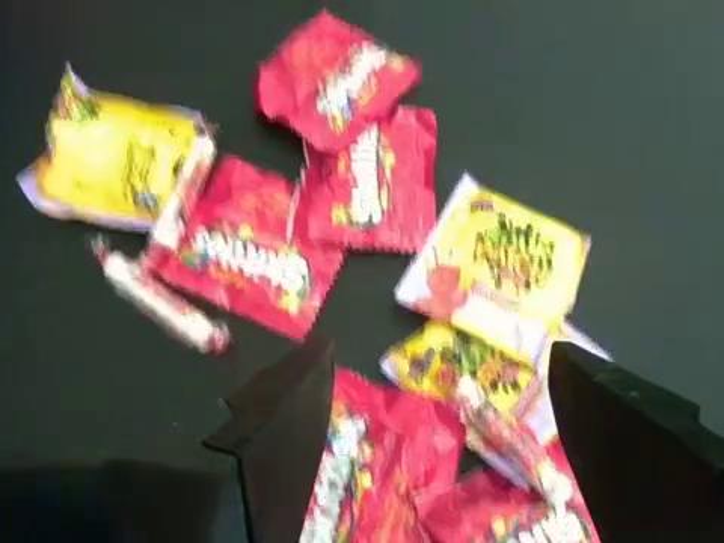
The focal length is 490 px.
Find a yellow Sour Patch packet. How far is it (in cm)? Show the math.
Location: (439, 355)
Endpoints: (396, 344), (526, 401)
Size in the image = sqrt((526 - 396)^2 + (401 - 344)^2) = 142 px
Actual size ≈ 6.3 cm
Distance = focal length * actual size / size in the image = 490 * 6.3 / 142 = 21.7 cm
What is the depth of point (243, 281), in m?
0.231
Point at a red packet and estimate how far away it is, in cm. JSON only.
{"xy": [332, 80], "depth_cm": 26.6}
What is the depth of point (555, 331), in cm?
23.0
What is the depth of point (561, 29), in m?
0.295
